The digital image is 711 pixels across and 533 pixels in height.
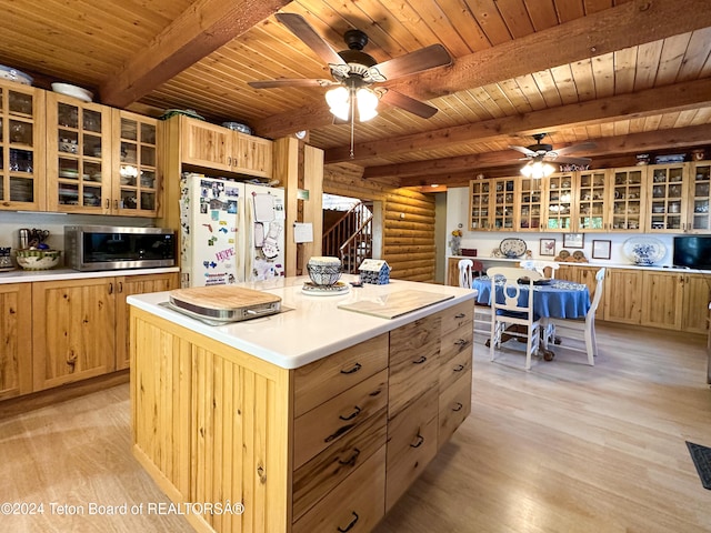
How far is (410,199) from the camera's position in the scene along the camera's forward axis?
8.24 m

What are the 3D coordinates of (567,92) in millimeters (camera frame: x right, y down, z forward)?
(1929, -1584, 3191)

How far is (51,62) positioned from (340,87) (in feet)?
7.51

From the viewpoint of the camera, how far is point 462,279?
438cm

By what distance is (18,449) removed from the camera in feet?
6.55

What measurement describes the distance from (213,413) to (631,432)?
258cm

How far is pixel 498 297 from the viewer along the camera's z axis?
3.64m

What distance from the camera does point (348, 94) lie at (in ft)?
7.27

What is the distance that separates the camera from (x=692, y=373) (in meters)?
3.29

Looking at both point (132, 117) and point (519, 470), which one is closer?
point (519, 470)

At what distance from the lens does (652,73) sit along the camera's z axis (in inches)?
111

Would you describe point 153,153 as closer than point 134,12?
No

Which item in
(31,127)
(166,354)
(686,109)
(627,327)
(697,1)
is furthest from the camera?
(627,327)

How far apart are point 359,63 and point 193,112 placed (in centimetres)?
201

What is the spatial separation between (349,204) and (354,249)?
2423 mm

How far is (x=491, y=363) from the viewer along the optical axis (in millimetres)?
3479

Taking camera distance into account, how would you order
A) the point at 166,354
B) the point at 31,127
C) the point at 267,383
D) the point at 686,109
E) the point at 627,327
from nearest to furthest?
the point at 267,383, the point at 166,354, the point at 31,127, the point at 686,109, the point at 627,327

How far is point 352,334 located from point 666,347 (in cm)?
477

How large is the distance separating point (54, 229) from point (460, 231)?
20.3ft

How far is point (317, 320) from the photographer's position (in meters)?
1.30

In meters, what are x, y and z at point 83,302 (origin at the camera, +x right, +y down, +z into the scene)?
(-2.03, 0.27, 2.61)

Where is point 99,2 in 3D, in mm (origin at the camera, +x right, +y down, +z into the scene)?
(-1456, -1500, 1991)
